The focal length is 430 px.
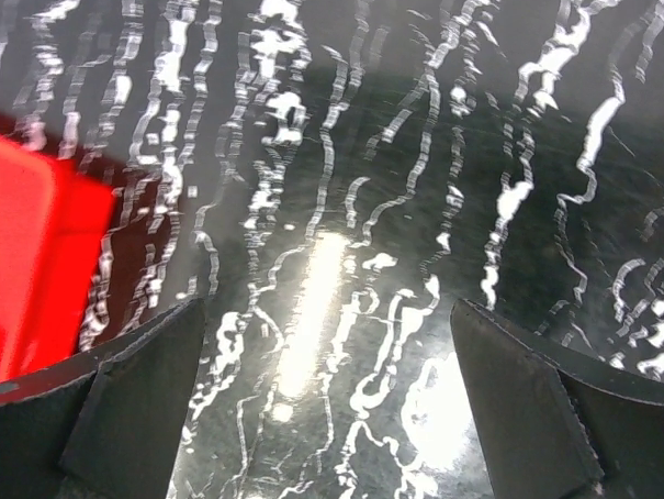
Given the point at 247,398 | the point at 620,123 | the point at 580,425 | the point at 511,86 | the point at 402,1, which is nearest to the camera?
the point at 580,425

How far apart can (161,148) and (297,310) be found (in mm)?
200

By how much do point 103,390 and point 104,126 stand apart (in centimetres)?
41.3

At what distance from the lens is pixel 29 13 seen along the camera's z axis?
0.461 meters

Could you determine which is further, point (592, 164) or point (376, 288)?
point (376, 288)

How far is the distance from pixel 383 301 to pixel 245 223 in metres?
0.135

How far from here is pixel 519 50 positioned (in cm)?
29.1

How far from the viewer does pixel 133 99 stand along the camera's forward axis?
411mm

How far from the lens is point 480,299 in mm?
301

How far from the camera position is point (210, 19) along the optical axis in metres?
0.380

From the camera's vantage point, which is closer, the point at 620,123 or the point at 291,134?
the point at 620,123

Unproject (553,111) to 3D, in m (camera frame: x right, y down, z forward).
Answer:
(0.148, -0.092, 0.284)

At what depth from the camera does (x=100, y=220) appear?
0.408 metres

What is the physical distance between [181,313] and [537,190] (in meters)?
0.251

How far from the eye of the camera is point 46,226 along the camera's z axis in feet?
1.138

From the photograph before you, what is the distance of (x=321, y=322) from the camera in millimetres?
344

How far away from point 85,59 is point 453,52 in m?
0.365

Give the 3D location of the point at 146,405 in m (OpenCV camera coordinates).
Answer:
(-0.044, 0.037, 0.102)

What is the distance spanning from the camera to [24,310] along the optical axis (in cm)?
35.5

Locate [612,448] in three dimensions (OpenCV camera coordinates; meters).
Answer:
(0.042, 0.030, 0.064)

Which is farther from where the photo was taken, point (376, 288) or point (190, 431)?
point (190, 431)

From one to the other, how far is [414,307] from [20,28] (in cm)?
51.4

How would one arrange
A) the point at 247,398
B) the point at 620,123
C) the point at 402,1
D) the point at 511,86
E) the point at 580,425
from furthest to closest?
1. the point at 247,398
2. the point at 402,1
3. the point at 511,86
4. the point at 620,123
5. the point at 580,425
